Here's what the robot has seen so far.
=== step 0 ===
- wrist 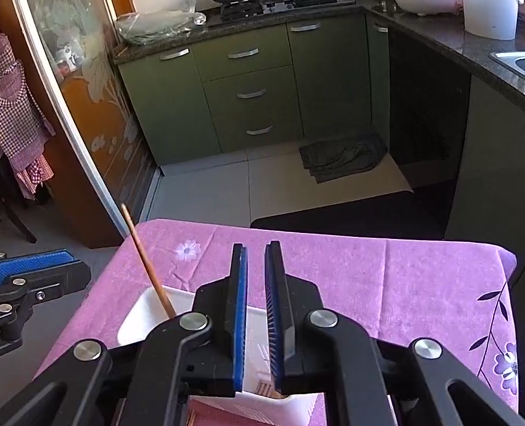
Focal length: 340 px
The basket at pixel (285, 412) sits 211 millimetres from the camera.
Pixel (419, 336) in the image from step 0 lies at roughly 342 millimetres from the camera.
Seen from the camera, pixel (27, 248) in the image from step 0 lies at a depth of 1712 millimetres.
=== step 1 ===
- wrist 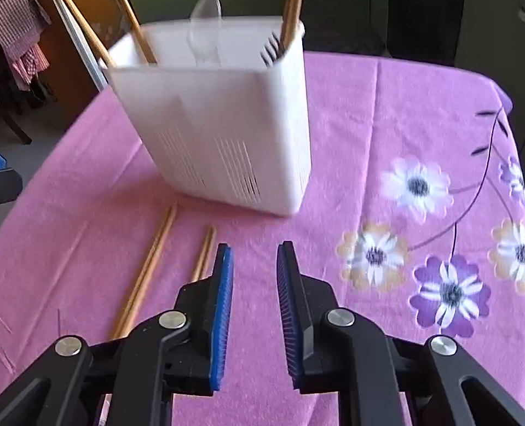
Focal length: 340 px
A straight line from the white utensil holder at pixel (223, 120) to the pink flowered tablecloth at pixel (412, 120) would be 237 millimetres long.
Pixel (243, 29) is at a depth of 210 millimetres.
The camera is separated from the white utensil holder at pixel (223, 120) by 214 millimetres.
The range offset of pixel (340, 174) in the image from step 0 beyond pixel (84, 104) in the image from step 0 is 480 millimetres.
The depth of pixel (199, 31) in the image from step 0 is 1465 millimetres.
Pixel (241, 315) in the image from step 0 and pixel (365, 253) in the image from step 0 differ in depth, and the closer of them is pixel (241, 315) in the image from step 0.
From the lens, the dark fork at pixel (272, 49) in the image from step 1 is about 175 millimetres away.
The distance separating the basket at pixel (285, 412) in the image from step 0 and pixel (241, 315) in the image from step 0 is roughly 169 millimetres.
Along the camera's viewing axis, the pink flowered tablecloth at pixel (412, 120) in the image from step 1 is 342 millimetres out.
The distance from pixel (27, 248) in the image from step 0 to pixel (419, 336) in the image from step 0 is 2127 millimetres.
